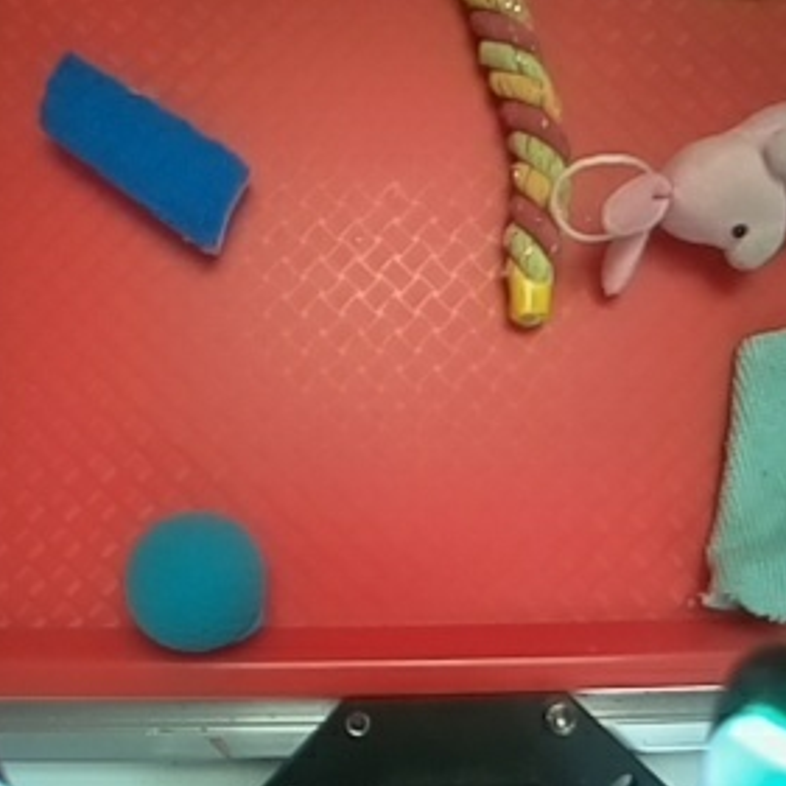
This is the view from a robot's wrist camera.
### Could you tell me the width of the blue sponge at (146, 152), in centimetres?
It's about 2.9cm across.

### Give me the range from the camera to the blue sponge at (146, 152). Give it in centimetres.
Around 27.1cm.

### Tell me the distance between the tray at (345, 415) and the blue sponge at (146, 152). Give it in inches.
Around 3.8in, point to point.

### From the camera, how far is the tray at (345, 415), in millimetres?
It's about 283mm away.

